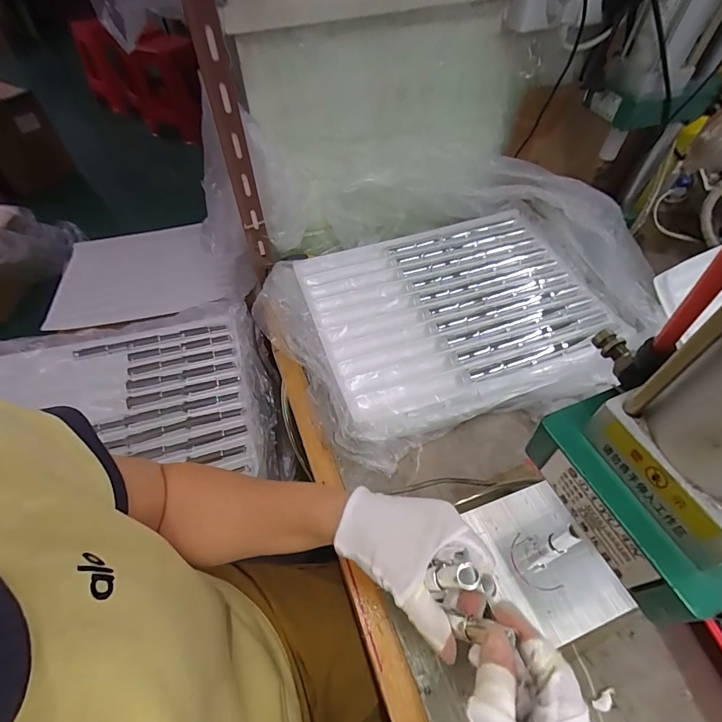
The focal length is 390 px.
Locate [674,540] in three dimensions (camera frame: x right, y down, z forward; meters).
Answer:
(0.138, 0.079, 0.171)

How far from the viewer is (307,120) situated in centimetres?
56.2

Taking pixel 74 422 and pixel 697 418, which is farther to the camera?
pixel 74 422

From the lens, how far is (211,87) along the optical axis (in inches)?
16.48

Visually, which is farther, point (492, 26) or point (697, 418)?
point (492, 26)

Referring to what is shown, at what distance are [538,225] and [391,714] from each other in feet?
2.241

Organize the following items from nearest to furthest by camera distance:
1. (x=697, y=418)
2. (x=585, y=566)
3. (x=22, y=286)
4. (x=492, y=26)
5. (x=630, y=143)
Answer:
1. (x=697, y=418)
2. (x=585, y=566)
3. (x=492, y=26)
4. (x=630, y=143)
5. (x=22, y=286)

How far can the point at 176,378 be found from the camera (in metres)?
0.595

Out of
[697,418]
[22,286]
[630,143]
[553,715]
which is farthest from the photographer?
[22,286]

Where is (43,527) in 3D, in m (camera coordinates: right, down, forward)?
(-0.158, 0.083, 0.194)

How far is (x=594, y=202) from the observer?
1.817ft

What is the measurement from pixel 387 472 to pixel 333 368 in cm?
14.7

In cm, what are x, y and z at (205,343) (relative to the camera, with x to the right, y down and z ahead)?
(-25.5, -2.8, 63.8)

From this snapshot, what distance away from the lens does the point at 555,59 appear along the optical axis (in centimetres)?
54.2

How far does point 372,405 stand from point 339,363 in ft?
0.250

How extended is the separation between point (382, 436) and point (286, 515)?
14.7 cm

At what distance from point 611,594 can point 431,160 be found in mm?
560

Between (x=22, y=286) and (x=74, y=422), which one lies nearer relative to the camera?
(x=74, y=422)

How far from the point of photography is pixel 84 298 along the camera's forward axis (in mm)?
875

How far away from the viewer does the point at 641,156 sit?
2.344ft

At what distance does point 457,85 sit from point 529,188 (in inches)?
7.49

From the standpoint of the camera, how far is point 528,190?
59.4 cm

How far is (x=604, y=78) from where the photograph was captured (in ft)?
1.871
